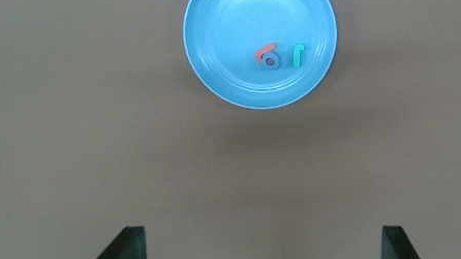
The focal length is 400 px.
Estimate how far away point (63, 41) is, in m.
0.535
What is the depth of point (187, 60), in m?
0.545
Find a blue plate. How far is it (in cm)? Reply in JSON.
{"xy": [260, 32], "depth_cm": 53.0}
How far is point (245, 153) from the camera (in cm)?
58.0
